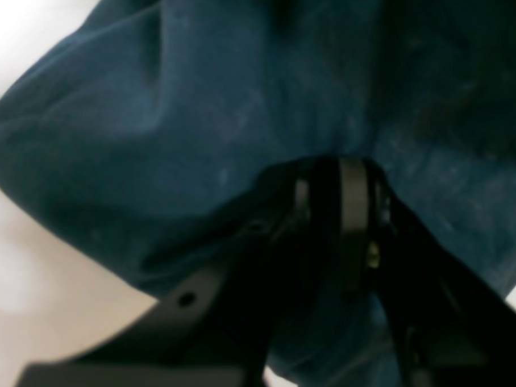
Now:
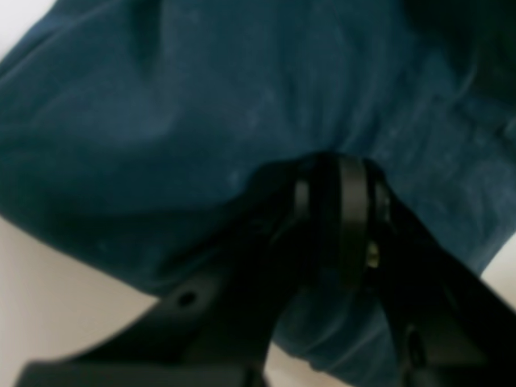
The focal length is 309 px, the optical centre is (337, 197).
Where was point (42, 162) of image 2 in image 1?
moved
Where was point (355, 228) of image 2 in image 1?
moved
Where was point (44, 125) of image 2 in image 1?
moved
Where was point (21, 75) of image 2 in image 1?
moved
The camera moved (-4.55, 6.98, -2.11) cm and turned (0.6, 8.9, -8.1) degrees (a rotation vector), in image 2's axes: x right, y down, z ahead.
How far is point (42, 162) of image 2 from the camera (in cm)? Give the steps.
In image 1: it moved, so can't triangulate
Estimated depth ≈ 8.6 cm
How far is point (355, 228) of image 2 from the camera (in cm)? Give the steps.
In image 1: it moved, so can't triangulate
Estimated depth ≈ 8.7 cm
